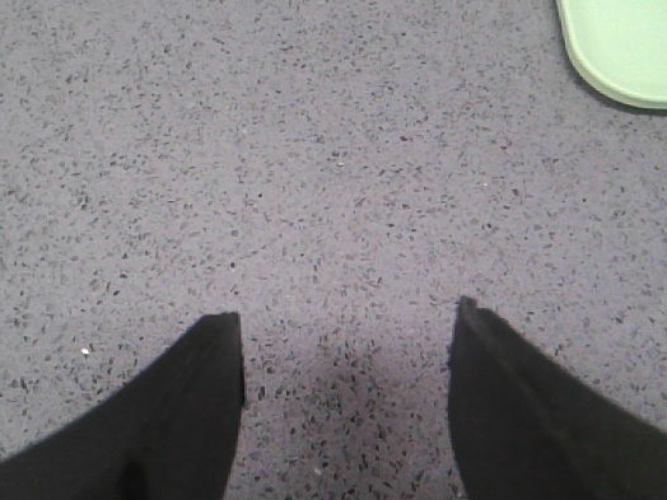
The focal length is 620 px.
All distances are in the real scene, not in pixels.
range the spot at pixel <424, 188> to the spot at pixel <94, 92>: 14.9 centimetres.
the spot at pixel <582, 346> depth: 23.8 centimetres.
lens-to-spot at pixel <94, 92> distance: 27.2 centimetres.
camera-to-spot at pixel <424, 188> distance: 26.2 centimetres.
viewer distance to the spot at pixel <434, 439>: 22.2 centimetres.
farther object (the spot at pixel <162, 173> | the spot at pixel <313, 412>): The spot at pixel <162, 173>.
